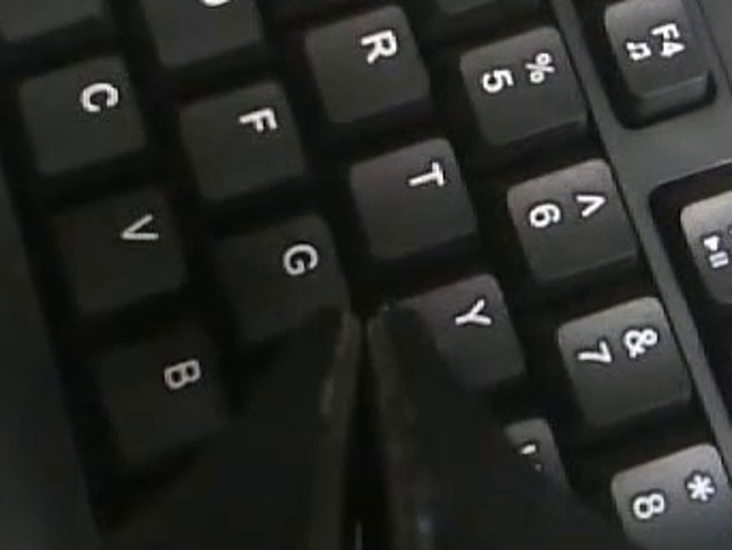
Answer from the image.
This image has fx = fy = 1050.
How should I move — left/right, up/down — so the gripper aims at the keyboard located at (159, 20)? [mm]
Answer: 27 mm left / 40 mm up
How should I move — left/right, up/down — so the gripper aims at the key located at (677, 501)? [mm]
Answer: 39 mm right / 13 mm down
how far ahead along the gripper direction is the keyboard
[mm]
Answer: 38 mm
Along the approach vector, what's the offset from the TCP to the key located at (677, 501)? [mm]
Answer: 6 mm
